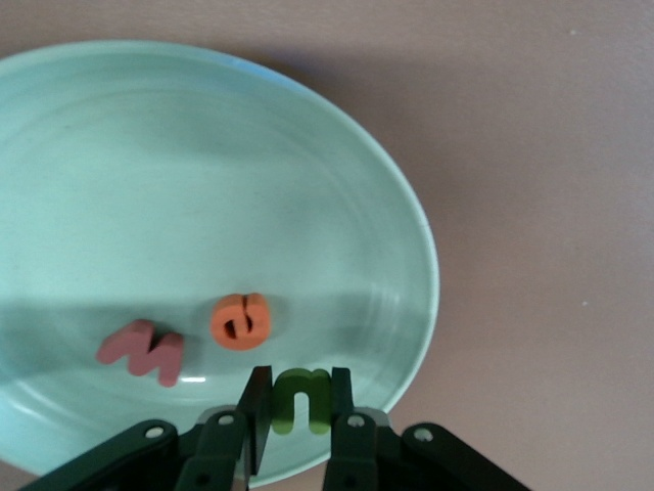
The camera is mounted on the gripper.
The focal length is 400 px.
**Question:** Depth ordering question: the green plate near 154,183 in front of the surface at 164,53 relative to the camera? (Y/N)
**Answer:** N

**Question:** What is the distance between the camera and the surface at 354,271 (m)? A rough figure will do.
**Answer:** It's roughly 0.17 m from the lens.

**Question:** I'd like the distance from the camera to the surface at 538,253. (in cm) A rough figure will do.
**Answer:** The camera is 19 cm from the surface at 538,253.

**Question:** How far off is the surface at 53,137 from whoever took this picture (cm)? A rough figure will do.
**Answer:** It's about 13 cm away.

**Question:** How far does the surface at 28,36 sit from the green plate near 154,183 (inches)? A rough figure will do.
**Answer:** ~2 in

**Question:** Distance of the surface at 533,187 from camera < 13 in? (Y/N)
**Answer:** Y

